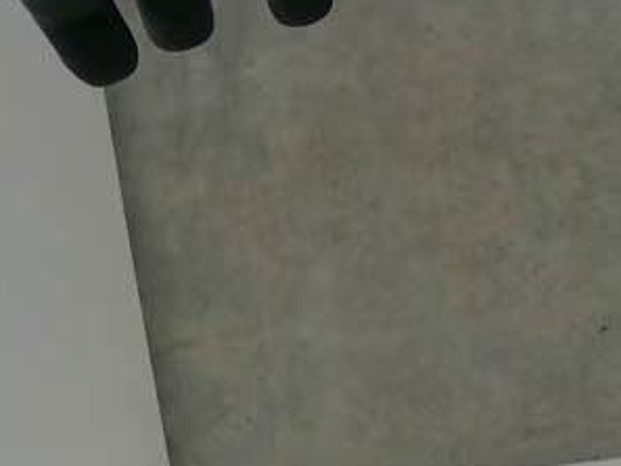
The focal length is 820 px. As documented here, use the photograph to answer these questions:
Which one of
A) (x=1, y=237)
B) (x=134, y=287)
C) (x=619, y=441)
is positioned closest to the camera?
(x=1, y=237)

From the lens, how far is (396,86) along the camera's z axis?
2.074ft

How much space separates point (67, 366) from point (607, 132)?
0.41m

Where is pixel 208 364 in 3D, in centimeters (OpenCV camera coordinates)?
(-8.1, 10.7, 67.4)

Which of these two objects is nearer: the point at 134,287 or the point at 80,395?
the point at 80,395

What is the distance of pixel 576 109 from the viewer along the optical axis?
598 millimetres

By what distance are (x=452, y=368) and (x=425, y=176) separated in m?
0.15

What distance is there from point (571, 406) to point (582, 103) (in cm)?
23.0

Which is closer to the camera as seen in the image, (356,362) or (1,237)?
(1,237)

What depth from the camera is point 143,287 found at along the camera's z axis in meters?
0.68

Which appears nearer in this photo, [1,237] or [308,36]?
[1,237]

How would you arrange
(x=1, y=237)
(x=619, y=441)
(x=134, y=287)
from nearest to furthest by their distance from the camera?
1. (x=1, y=237)
2. (x=619, y=441)
3. (x=134, y=287)

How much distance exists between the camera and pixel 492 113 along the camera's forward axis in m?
0.61

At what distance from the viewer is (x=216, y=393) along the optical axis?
2.206ft

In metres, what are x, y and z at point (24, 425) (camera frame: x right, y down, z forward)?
(-0.166, 0.113, 0.499)

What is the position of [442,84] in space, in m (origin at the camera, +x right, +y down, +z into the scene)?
(0.101, -0.112, 0.623)

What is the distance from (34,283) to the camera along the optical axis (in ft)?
1.77

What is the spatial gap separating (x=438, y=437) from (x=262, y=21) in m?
0.35

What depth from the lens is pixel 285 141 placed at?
25.78 inches

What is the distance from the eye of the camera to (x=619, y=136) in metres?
0.59

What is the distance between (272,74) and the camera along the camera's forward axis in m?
0.66

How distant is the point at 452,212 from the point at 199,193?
202 mm

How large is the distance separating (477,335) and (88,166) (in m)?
0.32
